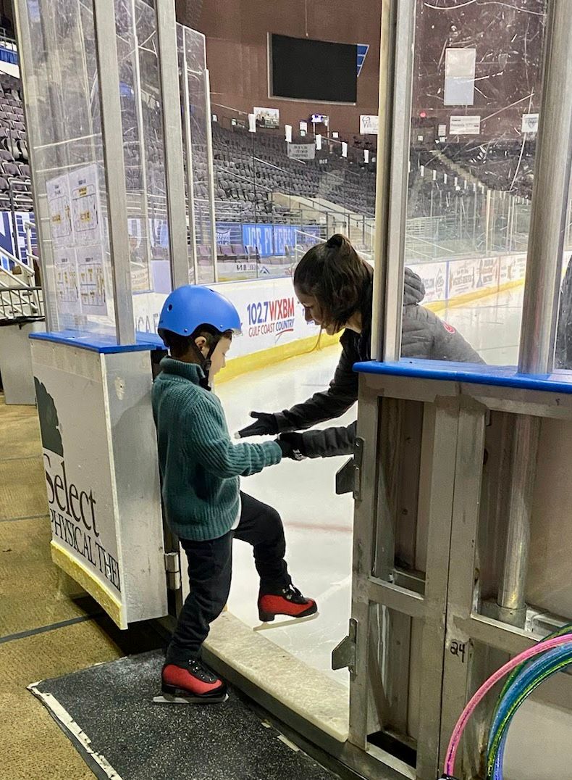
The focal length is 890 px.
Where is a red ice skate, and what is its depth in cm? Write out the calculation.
Position in the image: (191, 684)
Edges: (162, 680), (226, 689)
Apparent size = √((226 − 162)² + (689 − 680)²) = 65 px
True size ≈ 19.4 cm
Distance from the camera = focal length × true size ÷ apparent size = 890 × 19.4 ÷ 65 = 265.6 cm
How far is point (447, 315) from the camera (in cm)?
218.2
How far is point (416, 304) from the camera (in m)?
2.185
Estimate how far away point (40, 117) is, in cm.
301.5
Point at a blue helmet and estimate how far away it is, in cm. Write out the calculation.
Position in the image: (197, 311)
Edges: (161, 310), (237, 313)
Apparent size = √((237 − 161)² + (313 − 310)²) = 76 px
True size ≈ 21.6 cm
Distance from the camera = focal length × true size ÷ apparent size = 890 × 21.6 ÷ 76 = 252.9 cm
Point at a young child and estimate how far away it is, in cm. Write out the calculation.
Position in the image: (212, 488)
Edges: (190, 285), (224, 696)
Apparent size = √((224 − 190)² + (696 − 285)²) = 412 px
True size ≈ 121.5 cm
Distance from the camera = focal length × true size ÷ apparent size = 890 × 121.5 ÷ 412 = 262.5 cm
